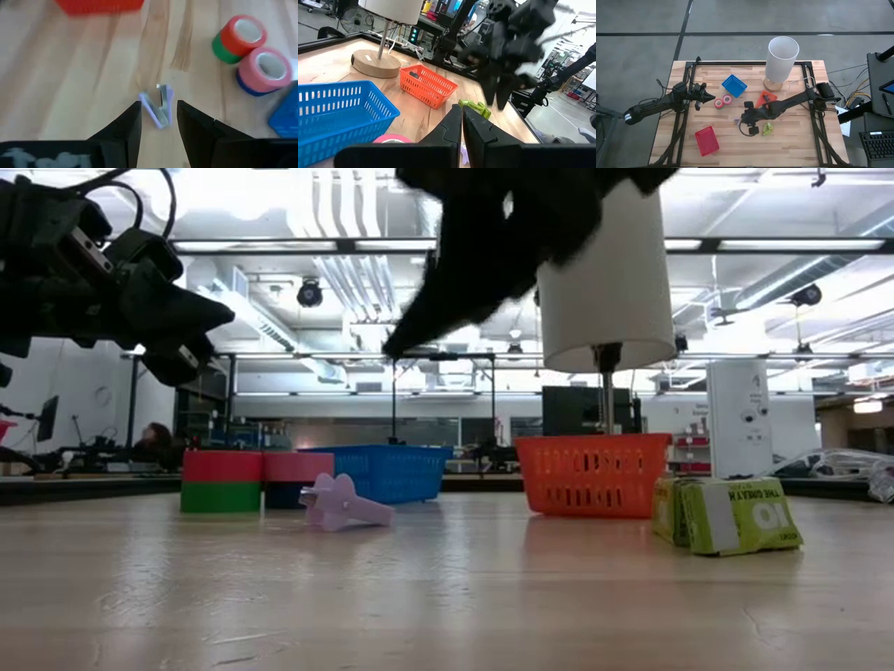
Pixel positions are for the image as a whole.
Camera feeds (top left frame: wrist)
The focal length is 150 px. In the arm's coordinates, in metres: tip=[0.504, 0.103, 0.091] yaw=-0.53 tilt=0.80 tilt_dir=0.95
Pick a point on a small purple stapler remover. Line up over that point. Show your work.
Small purple stapler remover: at (158, 108)
Spot straight below the gripper: (149, 129)
Offset right in the picture ≈ 0.010 m
Offset up in the picture ≈ 0.026 m
Picture right, in the arm's axes = (cos(yaw), sin(yaw)) = (cos(-0.53), sin(-0.53)) = (0.863, -0.506)
Picture up, in the arm's axes = (-sin(yaw), cos(yaw)) = (0.506, 0.863)
Move = offset right * picture right + offset up * picture up = 0.010 * (0.863, -0.506) + 0.026 * (0.506, 0.863) = (0.022, 0.017) m
New position = tip + move = (0.504, 0.103) + (0.022, 0.017) = (0.526, 0.120) m
Distance to move = sqrt(0.022^2 + 0.017^2) = 0.028 m
Already lined up (within 0.02 m)? 0.028 >= 0.02, so no
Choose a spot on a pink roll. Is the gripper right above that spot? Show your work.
Pink roll: at (265, 70)
Spot straight below the gripper: (149, 129)
Offset right in the picture ≈ 0.157 m
Offset up in the picture ≈ 0.077 m
Picture right, in the arm's axes = (cos(yaw), sin(yaw)) = (cos(-0.53), sin(-0.53)) = (0.863, -0.506)
Picture up, in the arm's axes = (-sin(yaw), cos(yaw)) = (0.506, 0.863)
Move = offset right * picture right + offset up * picture up = 0.157 * (0.863, -0.506) + 0.077 * (0.506, 0.863) = (0.174, -0.013) m
New position = tip + move = (0.504, 0.103) + (0.174, -0.013) = (0.678, 0.090) m
Distance to move = sqrt(0.174^2 + (-0.013)^2) = 0.174 m
Lined up (within 0.02 m)? 0.174 >= 0.02, so no
